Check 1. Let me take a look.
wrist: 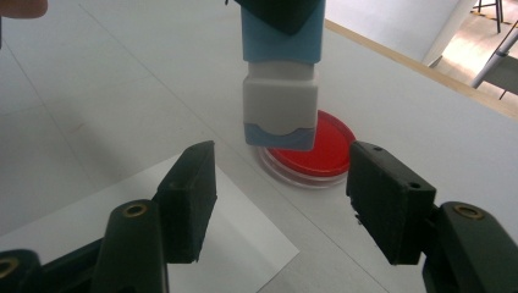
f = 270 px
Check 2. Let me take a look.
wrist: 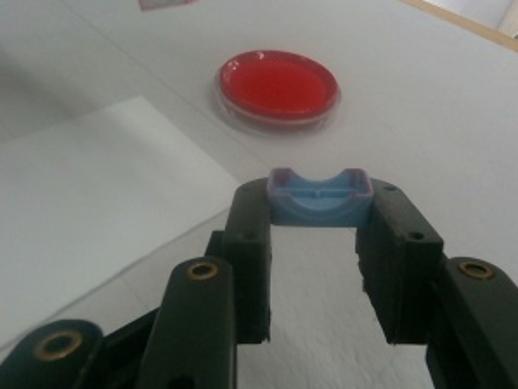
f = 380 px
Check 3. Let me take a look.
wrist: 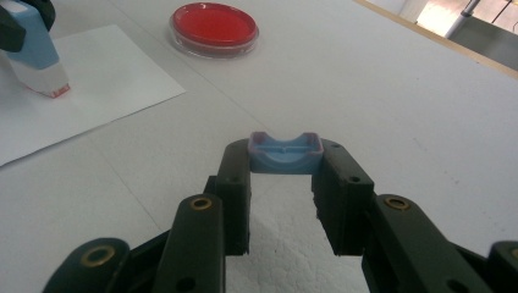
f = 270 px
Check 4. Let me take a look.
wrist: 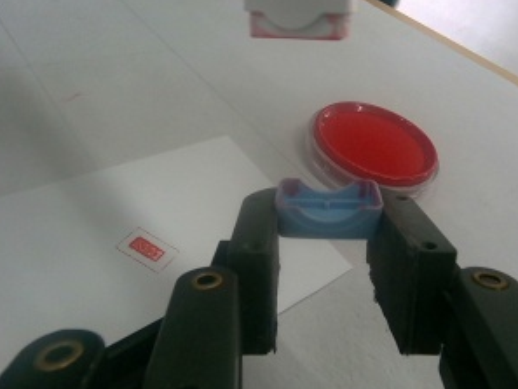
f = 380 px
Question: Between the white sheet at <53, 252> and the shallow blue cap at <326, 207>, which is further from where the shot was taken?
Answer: white sheet

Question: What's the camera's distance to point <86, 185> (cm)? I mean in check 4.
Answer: 17.7

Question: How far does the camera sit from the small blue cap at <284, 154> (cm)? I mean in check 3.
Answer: 8.1

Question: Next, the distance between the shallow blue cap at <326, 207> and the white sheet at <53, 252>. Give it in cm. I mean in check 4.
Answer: 11.8

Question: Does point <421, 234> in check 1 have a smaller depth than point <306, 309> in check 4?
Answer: yes

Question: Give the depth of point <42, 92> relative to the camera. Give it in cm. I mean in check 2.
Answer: 23.1

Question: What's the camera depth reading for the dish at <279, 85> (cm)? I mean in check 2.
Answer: 23.6

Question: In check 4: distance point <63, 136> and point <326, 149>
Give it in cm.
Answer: 13.4

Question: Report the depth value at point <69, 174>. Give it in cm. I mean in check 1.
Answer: 16.6

